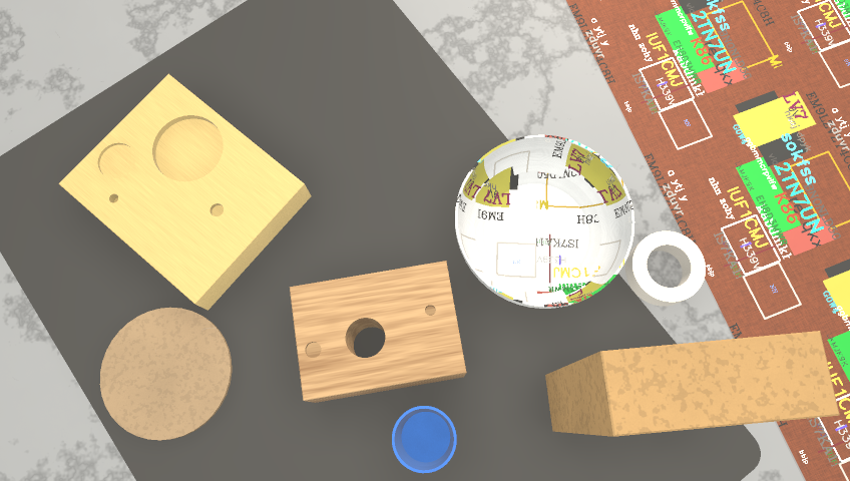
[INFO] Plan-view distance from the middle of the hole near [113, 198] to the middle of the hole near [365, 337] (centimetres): 21.7 centimeters
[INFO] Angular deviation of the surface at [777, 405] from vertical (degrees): 90°
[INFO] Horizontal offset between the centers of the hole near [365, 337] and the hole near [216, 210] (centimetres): 14.8 centimeters
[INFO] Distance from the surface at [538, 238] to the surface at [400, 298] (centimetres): 12.1 centimeters
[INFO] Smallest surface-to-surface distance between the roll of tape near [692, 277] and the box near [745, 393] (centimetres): 4.2 centimeters
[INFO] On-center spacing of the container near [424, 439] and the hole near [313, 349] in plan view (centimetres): 9.4 centimeters
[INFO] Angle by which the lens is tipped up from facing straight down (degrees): 14°
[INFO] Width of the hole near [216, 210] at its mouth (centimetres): 1.0 centimeters
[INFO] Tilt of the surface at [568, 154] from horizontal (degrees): 73°
